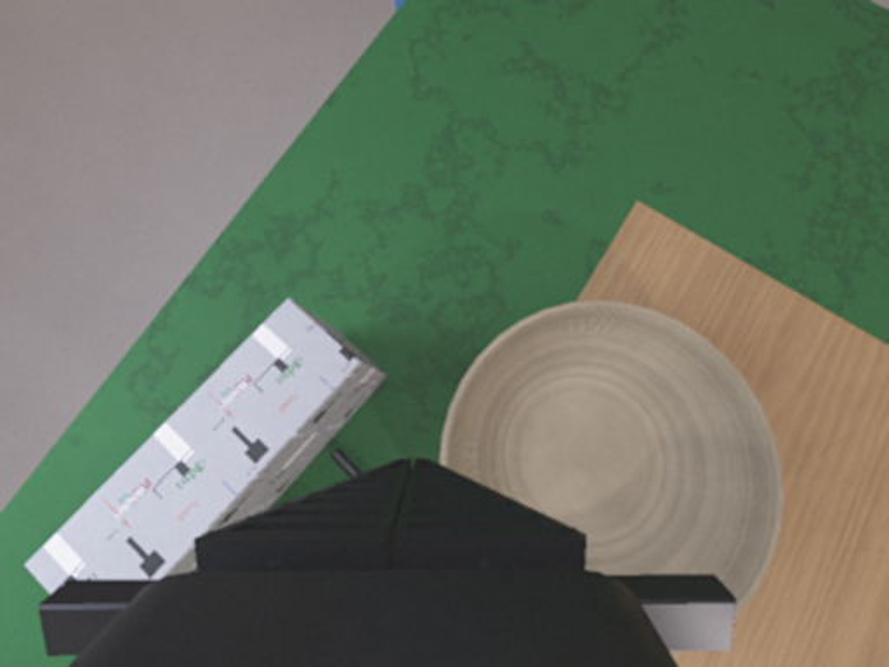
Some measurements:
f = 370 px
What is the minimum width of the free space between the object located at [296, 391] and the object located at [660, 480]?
4 cm
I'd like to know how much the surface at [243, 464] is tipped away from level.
0°
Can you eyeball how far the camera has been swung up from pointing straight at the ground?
10°
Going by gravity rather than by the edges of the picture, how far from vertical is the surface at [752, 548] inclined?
30°
